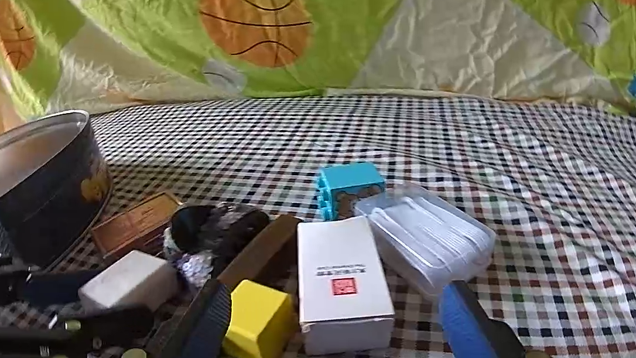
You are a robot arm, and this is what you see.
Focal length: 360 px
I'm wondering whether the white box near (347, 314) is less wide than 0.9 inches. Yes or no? No
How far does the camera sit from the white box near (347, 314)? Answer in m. About 0.147 meters
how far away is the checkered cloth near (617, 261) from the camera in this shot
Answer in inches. About 7.3 inches
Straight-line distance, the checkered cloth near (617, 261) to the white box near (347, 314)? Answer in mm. About 191 millimeters
